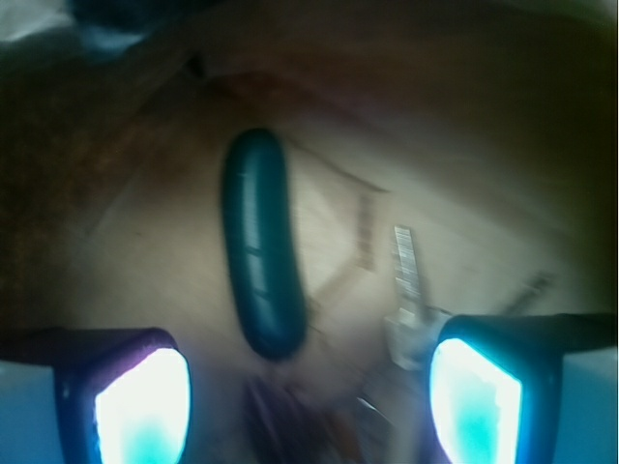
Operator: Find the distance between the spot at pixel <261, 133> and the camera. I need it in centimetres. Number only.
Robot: 10.9
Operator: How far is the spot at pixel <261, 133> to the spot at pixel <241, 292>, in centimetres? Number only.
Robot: 5.4
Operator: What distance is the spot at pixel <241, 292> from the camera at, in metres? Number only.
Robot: 0.096
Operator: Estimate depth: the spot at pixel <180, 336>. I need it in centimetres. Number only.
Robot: 10.9
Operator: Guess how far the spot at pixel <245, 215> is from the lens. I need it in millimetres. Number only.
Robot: 99
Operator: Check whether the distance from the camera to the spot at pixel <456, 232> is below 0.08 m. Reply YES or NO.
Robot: NO
